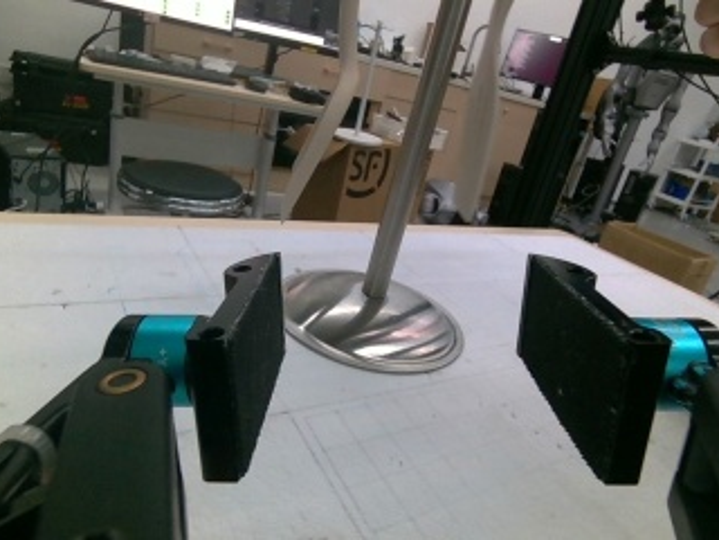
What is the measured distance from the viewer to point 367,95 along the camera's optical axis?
2.637 metres

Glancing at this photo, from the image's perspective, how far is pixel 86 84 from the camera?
2417 mm

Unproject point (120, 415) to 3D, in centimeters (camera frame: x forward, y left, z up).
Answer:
(5.7, 2.8, -1.7)

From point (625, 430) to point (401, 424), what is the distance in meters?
0.210

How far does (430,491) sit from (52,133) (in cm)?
278.1

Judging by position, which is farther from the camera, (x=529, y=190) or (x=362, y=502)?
(x=529, y=190)

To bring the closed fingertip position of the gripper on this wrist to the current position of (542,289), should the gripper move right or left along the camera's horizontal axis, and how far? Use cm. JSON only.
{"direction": "right", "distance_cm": 2.7}

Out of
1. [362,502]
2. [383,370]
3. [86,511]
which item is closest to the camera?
[86,511]

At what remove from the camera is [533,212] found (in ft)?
5.280

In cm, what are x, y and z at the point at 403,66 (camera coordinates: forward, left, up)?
(283.1, -25.6, 118.3)

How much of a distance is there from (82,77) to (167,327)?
2.855 metres

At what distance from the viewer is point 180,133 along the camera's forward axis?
72.11 inches

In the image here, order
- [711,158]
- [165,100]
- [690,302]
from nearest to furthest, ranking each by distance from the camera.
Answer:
[690,302] < [165,100] < [711,158]

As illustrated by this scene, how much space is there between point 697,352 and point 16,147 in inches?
73.21

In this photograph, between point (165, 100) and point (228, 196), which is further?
point (165, 100)

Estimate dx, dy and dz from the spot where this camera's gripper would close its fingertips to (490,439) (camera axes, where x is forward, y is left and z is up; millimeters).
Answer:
(164, -66, -89)

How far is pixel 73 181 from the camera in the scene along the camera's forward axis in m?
2.028

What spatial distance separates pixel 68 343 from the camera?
0.270 m

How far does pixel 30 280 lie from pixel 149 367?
315 mm

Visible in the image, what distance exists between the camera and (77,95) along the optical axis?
2419 millimetres

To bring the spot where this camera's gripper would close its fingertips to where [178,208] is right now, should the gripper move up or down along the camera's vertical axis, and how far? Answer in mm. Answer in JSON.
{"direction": "up", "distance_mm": 161}

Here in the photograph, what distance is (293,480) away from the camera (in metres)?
0.220

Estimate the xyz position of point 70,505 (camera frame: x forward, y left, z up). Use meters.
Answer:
(0.045, 0.027, -0.022)

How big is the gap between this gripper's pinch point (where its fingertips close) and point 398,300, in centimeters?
27.5

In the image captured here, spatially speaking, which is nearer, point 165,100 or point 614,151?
point 165,100

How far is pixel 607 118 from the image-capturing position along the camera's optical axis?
334.6 centimetres

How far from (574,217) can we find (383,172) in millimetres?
2087
